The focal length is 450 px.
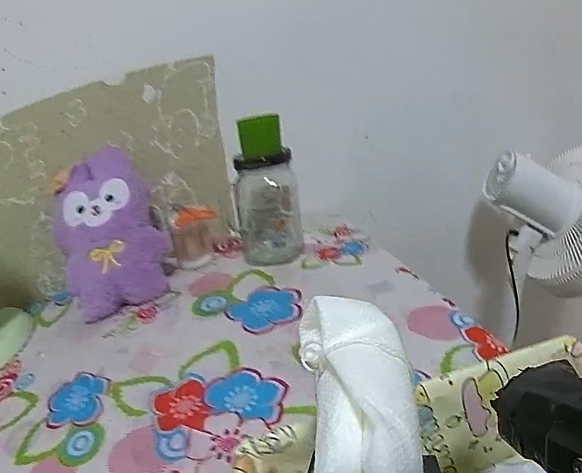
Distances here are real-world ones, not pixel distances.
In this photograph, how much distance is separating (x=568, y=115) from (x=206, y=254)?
79.5 cm

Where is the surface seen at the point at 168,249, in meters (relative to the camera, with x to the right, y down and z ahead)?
(-0.164, 0.011, 0.585)

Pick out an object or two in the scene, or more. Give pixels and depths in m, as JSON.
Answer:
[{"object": "green lid", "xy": [260, 135], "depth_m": 0.540}, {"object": "flowered table", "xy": [110, 423], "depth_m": 0.349}, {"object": "purple plush toy", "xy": [110, 233], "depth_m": 0.529}, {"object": "small orange-lidded cup", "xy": [190, 233], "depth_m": 0.598}, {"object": "white folded paper-towel wad", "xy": [364, 423], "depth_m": 0.084}]

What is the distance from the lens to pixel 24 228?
59.8 centimetres

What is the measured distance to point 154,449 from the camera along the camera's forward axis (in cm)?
31.3

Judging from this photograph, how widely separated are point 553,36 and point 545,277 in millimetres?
517

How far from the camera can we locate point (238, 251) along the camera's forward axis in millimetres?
649

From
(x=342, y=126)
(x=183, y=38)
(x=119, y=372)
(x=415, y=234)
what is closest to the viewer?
(x=119, y=372)

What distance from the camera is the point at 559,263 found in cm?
65.4

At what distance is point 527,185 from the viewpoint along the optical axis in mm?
643

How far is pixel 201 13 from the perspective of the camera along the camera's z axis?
23.19 inches

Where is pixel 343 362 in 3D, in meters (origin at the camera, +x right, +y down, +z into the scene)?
(0.013, 0.031, 0.106)

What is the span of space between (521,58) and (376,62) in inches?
12.39

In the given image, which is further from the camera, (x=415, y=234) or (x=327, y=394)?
(x=415, y=234)

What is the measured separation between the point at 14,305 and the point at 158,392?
0.409 m

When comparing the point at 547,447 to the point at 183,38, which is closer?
the point at 547,447

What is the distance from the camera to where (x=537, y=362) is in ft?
0.690

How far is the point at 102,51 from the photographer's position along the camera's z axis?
563 millimetres
